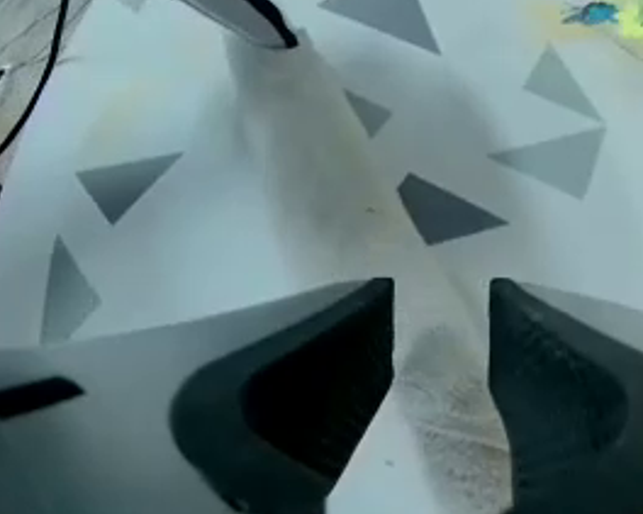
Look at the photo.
### the camera and pixel (617, 118) less than 70 mm apart? (yes/no)
No.

### Which is more close to camera, pixel (135, 227) or pixel (344, 305)?
Pixel (344, 305).

### Of pixel (420, 35) and pixel (476, 174), which lies nearer to the camera?
Pixel (476, 174).

### Estimate how far from the lens pixel (368, 62) is.
224 mm.

